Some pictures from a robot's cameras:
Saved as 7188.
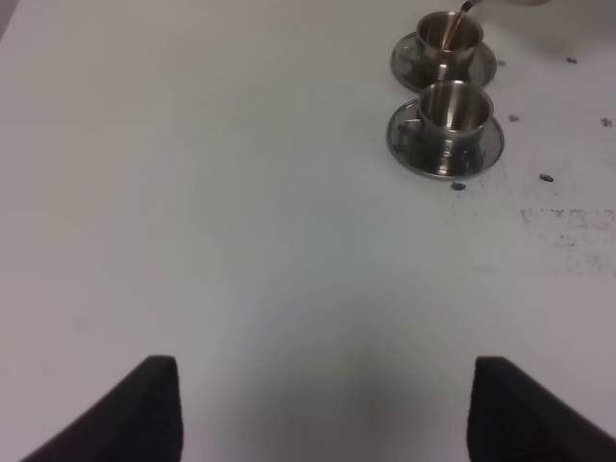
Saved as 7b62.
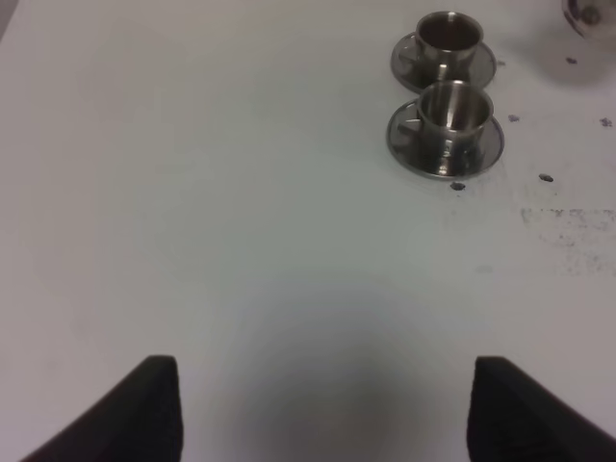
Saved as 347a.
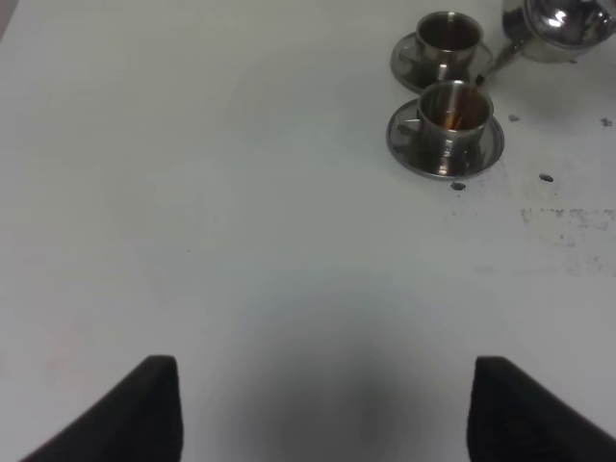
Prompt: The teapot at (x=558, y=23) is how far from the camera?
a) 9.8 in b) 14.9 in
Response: b

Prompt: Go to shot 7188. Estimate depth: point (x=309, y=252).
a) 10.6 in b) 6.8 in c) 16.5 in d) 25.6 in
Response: c

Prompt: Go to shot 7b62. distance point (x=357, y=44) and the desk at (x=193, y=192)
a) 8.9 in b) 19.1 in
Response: a

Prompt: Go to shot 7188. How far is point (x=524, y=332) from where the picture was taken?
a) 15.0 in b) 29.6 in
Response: a

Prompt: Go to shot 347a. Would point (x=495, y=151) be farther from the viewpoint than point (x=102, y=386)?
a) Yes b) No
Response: a

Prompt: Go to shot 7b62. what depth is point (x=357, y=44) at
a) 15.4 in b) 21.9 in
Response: b

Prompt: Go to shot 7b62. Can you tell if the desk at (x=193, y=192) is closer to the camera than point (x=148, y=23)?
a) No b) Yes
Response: b

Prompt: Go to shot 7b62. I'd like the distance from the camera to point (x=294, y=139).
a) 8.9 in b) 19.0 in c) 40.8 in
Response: b

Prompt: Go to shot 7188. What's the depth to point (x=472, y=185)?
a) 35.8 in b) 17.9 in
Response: b

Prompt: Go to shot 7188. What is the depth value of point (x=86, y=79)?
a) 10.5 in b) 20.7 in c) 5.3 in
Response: b

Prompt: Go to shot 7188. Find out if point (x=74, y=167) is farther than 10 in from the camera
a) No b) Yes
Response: b

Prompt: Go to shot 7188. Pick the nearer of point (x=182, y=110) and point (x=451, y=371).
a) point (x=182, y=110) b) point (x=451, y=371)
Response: b

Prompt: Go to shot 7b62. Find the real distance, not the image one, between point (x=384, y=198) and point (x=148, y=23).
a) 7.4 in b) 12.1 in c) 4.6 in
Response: b

